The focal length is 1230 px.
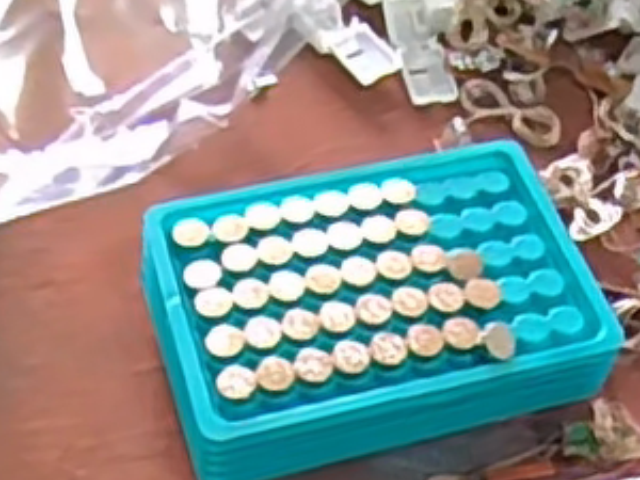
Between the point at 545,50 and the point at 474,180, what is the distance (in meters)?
0.103

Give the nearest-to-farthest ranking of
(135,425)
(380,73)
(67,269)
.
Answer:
(135,425) → (67,269) → (380,73)

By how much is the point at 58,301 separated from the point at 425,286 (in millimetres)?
130

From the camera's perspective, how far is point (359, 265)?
386 millimetres

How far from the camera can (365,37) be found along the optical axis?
0.510m

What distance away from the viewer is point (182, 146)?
1.551 feet

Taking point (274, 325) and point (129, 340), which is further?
point (129, 340)

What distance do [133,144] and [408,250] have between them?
0.427 feet

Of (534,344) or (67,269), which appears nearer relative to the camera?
(534,344)

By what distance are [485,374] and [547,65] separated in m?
0.181

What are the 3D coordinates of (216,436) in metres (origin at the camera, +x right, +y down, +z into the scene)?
(-0.029, 0.055, 0.347)

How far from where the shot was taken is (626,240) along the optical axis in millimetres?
445

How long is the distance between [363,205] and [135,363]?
0.091 metres

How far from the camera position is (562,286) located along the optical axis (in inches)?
15.30

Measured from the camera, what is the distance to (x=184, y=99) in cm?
48.5

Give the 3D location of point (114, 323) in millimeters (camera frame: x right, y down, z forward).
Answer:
(-69, 28, 418)

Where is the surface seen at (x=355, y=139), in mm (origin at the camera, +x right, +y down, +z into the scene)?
(14, -39, 480)

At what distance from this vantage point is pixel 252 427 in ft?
1.155

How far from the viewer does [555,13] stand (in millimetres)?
517

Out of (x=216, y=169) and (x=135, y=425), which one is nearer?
(x=135, y=425)

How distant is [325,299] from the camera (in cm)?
37.8

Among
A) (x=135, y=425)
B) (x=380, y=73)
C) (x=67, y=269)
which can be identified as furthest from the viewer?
(x=380, y=73)

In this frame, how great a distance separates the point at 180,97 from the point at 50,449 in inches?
6.26
